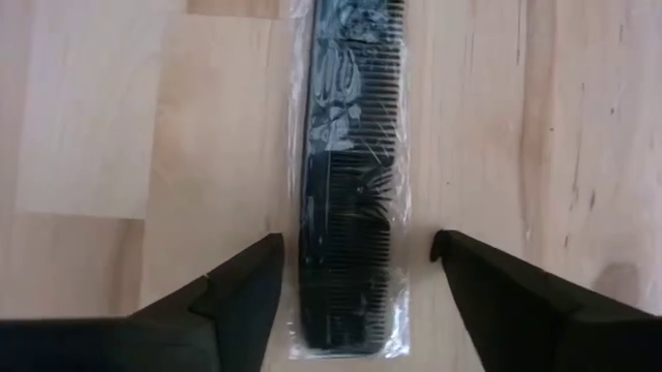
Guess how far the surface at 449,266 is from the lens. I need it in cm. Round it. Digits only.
10
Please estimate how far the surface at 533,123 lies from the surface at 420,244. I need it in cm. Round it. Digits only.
5
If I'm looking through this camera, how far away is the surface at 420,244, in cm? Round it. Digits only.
10
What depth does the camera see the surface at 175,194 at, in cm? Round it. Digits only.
10
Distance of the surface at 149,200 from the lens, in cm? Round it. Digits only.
10
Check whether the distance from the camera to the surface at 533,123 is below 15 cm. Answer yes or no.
Yes.
